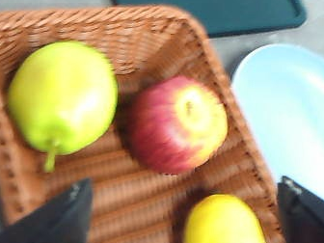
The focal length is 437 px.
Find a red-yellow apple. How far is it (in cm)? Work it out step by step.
Pixel: (177, 124)
Edge pixels: (130, 146), (223, 104)
Size in pixels = √((223 - 130)² + (146 - 104)²) = 102 px
Physical size ≈ 7.9 cm
Depth = focal length · physical size / size in pixels = 437 · 7.9 / 102 = 33.8 cm
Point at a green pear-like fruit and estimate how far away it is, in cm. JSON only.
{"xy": [61, 96], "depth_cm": 27.7}
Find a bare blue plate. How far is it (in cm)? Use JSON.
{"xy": [308, 126], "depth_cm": 49.0}
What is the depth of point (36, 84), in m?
0.278
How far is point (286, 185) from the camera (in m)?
0.124
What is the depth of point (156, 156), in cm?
31.7
